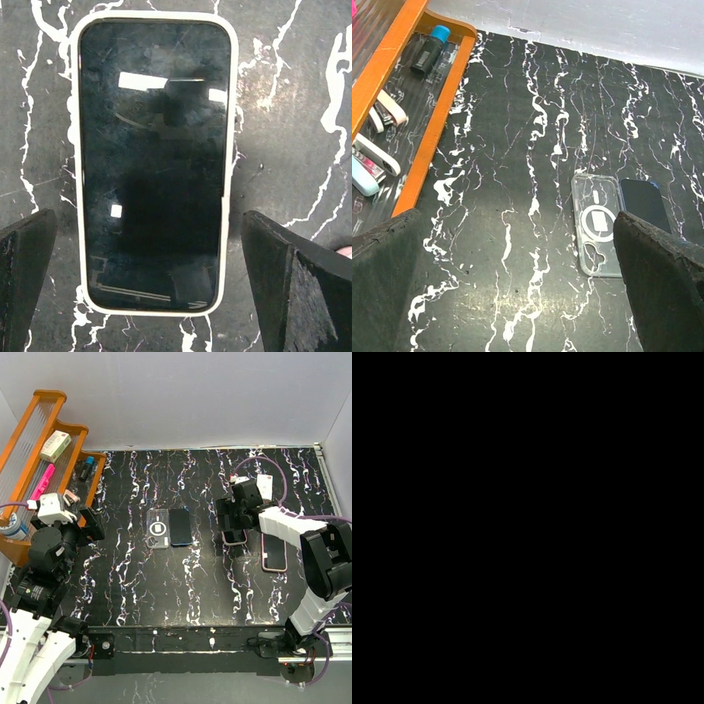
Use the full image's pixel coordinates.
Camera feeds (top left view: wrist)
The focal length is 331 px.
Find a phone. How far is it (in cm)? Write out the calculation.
Pixel: (152, 159)
Edge pixels: (146, 315), (157, 14)
Span in the image = √((157 - 146)² + (315 - 14)²) = 301 px
Real span ≈ 15.1 cm
Depth = focal length · real span / span in the image = 331 · 15.1 / 301 = 16.6 cm
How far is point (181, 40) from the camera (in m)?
0.149
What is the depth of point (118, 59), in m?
0.150
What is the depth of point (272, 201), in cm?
17.3
